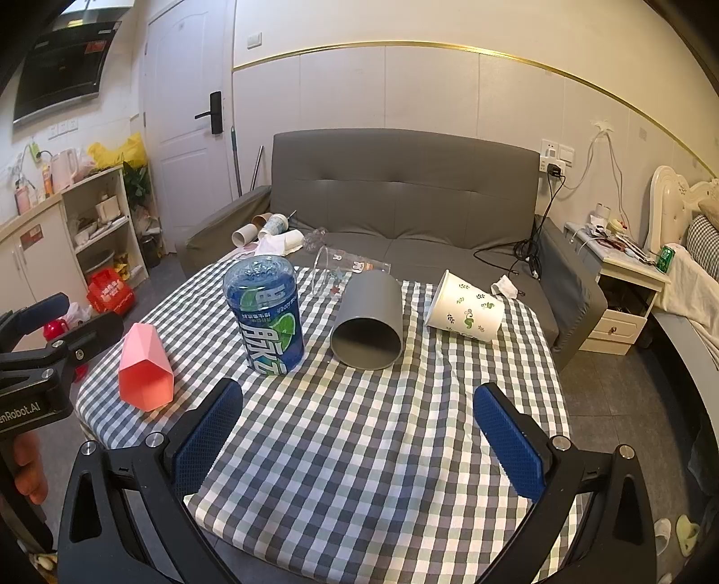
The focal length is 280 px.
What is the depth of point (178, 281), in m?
1.444
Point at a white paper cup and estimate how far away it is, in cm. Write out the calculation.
Location: (463, 309)
Edges: (459, 333), (475, 287)
Span in the image = √((475 - 459)² + (333 - 287)²) = 49 px
True span ≈ 5.5 cm
Distance = focal length · true span / span in the image = 280 · 5.5 / 49 = 31.4 cm
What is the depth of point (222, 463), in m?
0.187
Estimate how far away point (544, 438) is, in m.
0.063
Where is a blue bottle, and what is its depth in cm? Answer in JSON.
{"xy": [260, 285], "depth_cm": 22.7}
